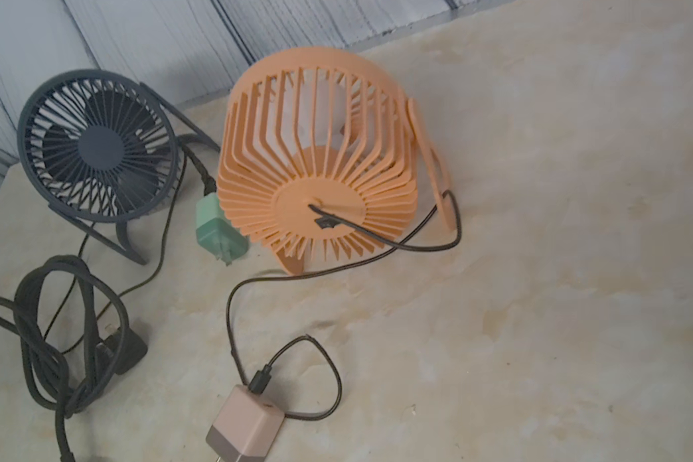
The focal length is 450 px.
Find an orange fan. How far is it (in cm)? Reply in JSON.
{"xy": [326, 139], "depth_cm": 24.7}
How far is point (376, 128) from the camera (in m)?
0.258
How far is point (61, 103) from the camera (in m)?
0.394
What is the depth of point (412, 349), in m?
0.308
